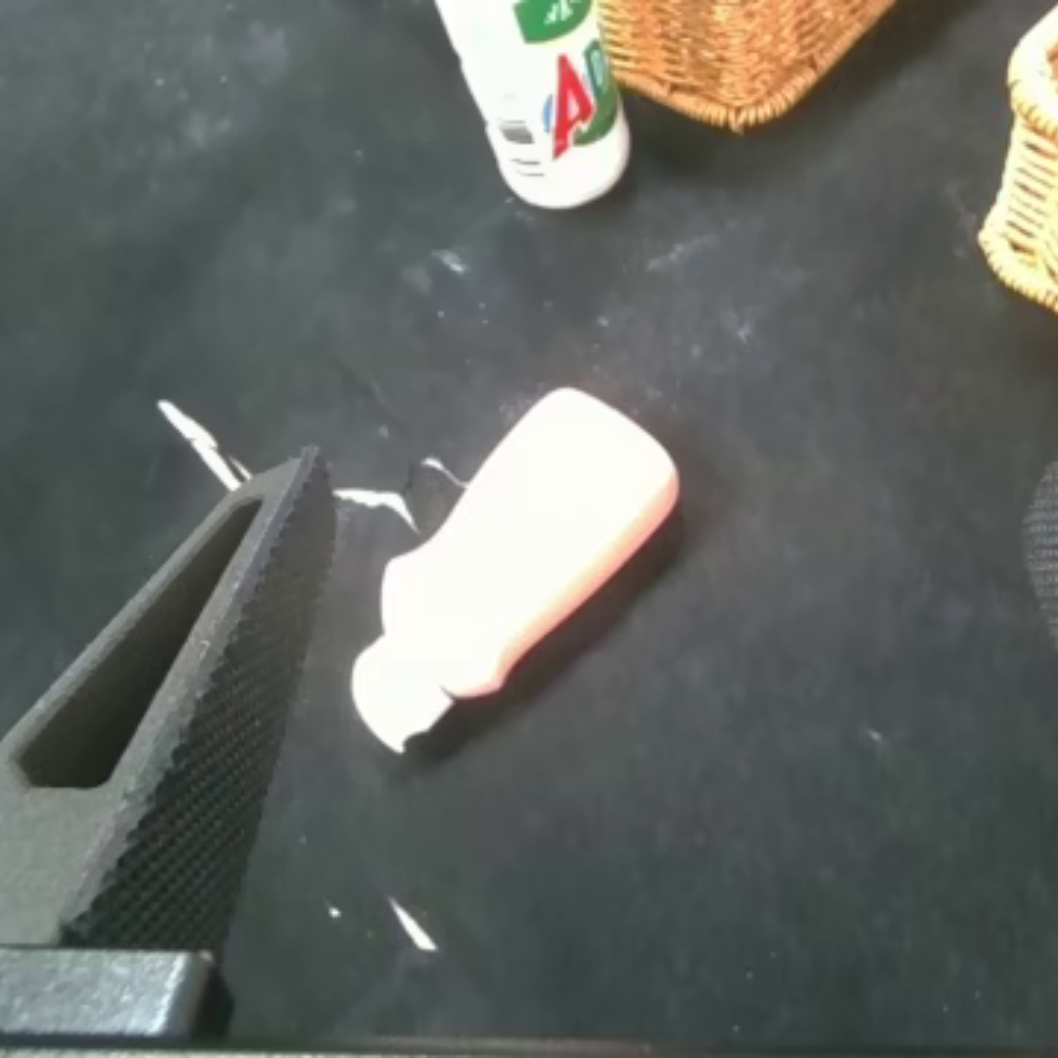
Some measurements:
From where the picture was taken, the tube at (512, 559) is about 28 cm away.
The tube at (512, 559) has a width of 5 cm.
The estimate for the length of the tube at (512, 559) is 12 cm.
